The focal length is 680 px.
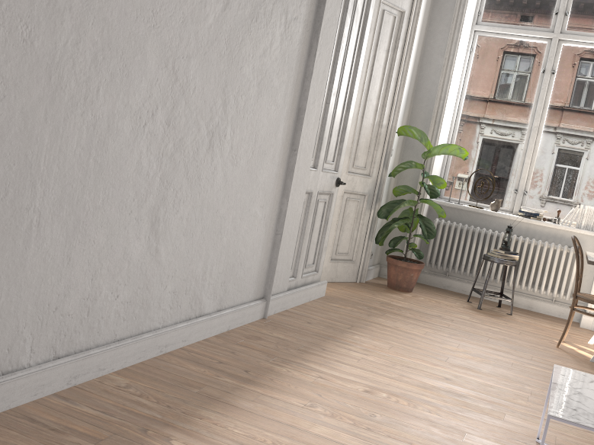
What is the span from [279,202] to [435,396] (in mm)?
1664

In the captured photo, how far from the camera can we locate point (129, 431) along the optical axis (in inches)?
101

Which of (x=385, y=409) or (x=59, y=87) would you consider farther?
(x=385, y=409)

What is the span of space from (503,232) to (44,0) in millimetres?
5677

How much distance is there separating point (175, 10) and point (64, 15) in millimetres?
707

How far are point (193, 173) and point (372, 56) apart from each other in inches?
132

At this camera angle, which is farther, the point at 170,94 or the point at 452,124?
the point at 452,124

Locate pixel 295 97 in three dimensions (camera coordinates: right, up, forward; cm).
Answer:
(-1, 82, 446)

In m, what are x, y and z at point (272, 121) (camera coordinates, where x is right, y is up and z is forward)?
(-0.15, 0.63, 4.22)

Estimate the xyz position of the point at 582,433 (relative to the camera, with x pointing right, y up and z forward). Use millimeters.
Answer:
(1494, -1108, 3523)

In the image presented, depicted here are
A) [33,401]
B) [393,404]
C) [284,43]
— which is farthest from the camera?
[284,43]

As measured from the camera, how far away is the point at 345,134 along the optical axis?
5568mm

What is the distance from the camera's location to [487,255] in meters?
6.66

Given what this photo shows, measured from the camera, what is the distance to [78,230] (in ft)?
9.06

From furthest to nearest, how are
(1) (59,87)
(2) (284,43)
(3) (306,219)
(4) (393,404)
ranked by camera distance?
(3) (306,219) → (2) (284,43) → (4) (393,404) → (1) (59,87)

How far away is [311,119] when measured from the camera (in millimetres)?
4788

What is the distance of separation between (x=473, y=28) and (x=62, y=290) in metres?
6.03

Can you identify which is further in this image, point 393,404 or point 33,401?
point 393,404

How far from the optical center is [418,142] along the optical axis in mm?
7253

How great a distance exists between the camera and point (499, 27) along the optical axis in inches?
290

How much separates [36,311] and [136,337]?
0.73 metres

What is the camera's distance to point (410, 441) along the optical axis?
2.99m

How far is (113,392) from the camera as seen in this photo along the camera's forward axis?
292 centimetres
